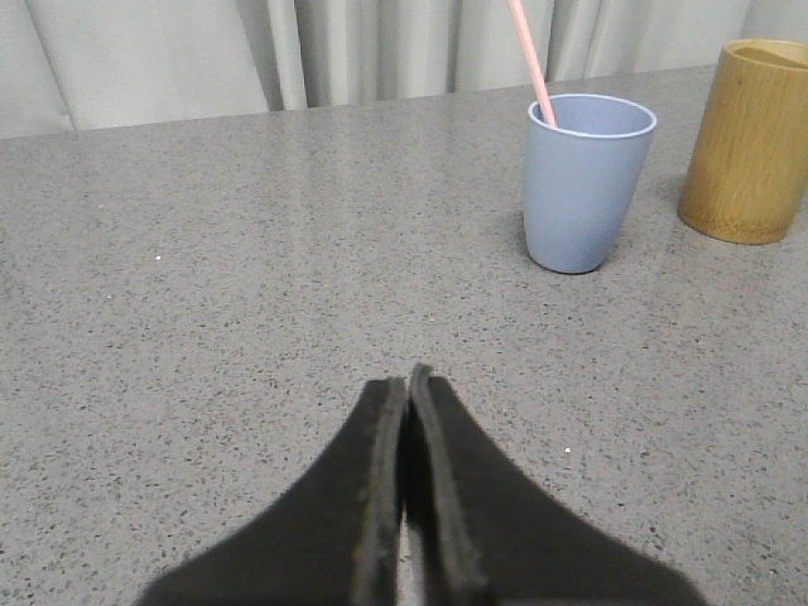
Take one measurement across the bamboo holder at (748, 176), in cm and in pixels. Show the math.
True span ≈ 14.6 cm
Edge pixels: (731, 240), (783, 42)
Span in pixels = √((783 - 731)² + (240 - 42)²) = 205 px
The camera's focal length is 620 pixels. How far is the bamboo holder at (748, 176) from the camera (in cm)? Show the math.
Depth = focal length × true span / span in pixels = 620 × 14.6 / 205 = 44.2 cm
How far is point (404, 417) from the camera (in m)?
0.11
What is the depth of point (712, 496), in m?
0.28
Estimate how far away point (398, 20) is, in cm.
72.1
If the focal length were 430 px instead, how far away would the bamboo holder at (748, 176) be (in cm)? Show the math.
Depth = focal length × true span / span in pixels = 430 × 14.6 / 205 = 30.6 cm
